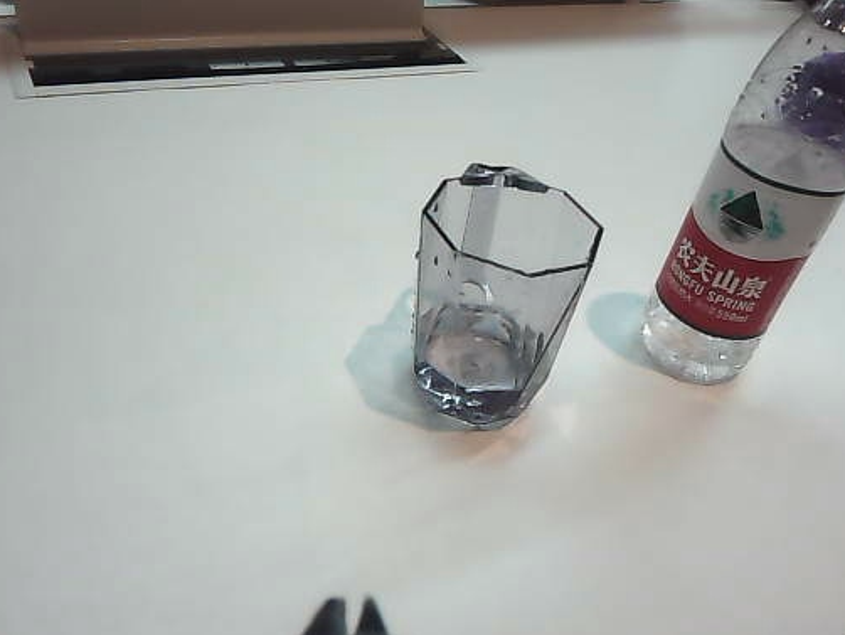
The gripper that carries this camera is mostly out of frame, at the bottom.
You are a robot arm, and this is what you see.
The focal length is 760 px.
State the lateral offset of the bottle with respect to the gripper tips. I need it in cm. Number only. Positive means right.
+16.7
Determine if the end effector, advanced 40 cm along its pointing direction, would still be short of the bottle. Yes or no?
No.
